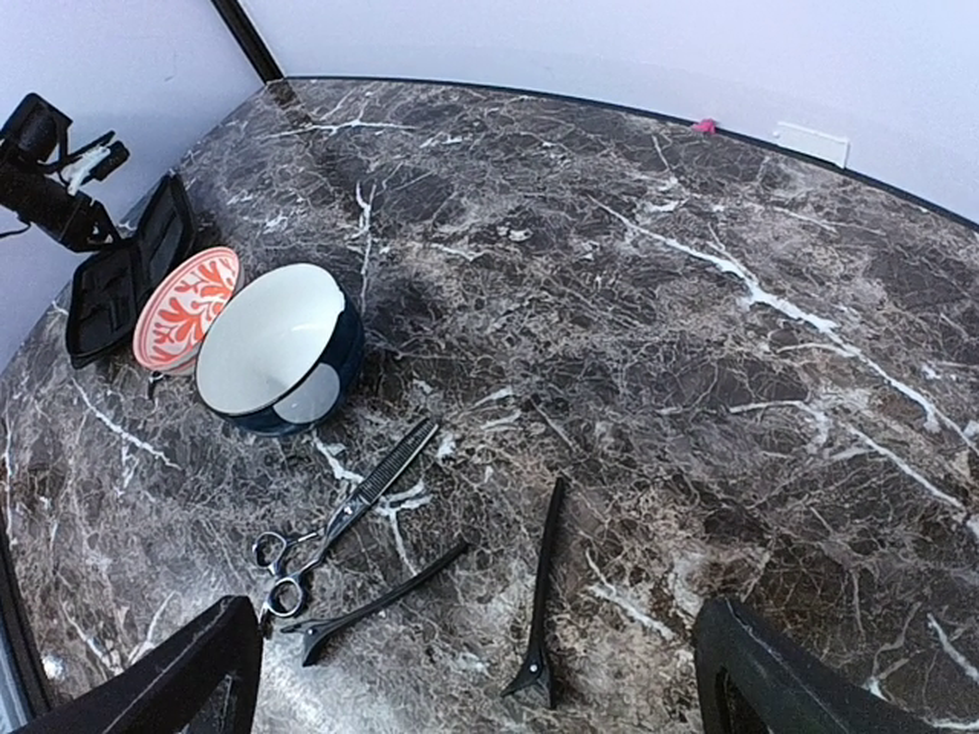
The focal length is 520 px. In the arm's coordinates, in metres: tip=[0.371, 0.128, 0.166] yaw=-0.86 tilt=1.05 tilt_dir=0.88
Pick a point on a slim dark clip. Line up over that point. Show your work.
Slim dark clip: pixel (536, 672)
Spot straight below the gripper: (570, 653)
Gap right in the image ~ -0.014 m
Gap up in the image ~ -0.007 m
Image right, in the arm's axes = (cos(yaw), sin(yaw)) = (cos(-0.86), sin(-0.86)) = (0.652, -0.758)
Image up, in the arm's axes = (-sin(yaw), cos(yaw)) = (0.758, 0.652)
Move = gap right * image right + gap up * image up = -0.014 * (0.652, -0.758) + (-0.007) * (0.758, 0.652) = (-0.014, 0.006) m
New position = tip + move = (0.371, 0.128) + (-0.014, 0.006) = (0.357, 0.134) m
Distance to move = sqrt((-0.014)**2 + 0.006**2) = 0.015 m
Already lined up (within 0.02 m)? 0.015 < 0.02, so yes
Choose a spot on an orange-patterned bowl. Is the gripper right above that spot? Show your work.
Orange-patterned bowl: pixel (181, 309)
Spot straight below the gripper: (570, 653)
Gap right in the image ~ -0.300 m
Gap up in the image ~ 0.253 m
Image right, in the arm's axes = (cos(yaw), sin(yaw)) = (cos(-0.86), sin(-0.86)) = (0.652, -0.758)
Image up, in the arm's axes = (-sin(yaw), cos(yaw)) = (0.758, 0.652)
Move = gap right * image right + gap up * image up = -0.300 * (0.652, -0.758) + 0.253 * (0.758, 0.652) = (-0.004, 0.392) m
New position = tip + move = (0.371, 0.128) + (-0.004, 0.392) = (0.367, 0.520) m
Distance to move = sqrt((-0.004)**2 + 0.392**2) = 0.392 m
Lined up (within 0.02 m)? 0.392 >= 0.02, so no
